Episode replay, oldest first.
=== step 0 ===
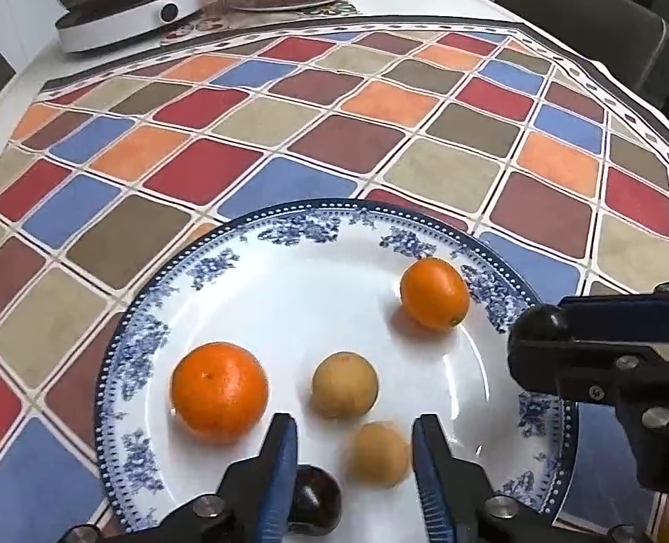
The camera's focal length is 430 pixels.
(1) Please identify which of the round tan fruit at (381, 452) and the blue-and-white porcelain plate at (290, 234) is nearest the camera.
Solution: the round tan fruit
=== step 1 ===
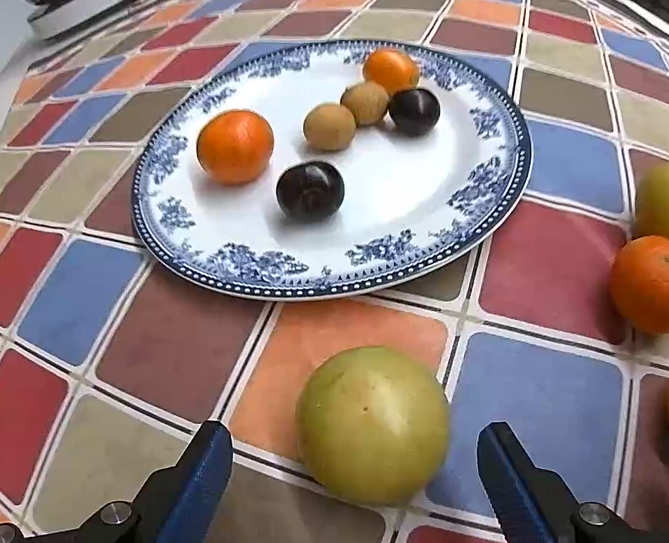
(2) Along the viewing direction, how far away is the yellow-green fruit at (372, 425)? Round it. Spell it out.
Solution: eleven centimetres
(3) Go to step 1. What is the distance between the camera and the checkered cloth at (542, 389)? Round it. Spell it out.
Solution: fourteen centimetres
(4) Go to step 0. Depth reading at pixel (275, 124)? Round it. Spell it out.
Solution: thirty-three centimetres
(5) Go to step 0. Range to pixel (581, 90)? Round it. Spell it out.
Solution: forty-two centimetres
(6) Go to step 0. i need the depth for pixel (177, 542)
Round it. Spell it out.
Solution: six centimetres
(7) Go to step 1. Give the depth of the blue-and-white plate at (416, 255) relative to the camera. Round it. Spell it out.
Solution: seventeen centimetres
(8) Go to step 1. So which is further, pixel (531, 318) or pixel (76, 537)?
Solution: pixel (531, 318)
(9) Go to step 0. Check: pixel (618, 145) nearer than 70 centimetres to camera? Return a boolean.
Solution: true
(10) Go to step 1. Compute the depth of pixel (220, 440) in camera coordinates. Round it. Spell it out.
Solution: eleven centimetres
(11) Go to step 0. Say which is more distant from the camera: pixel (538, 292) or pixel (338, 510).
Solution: pixel (538, 292)
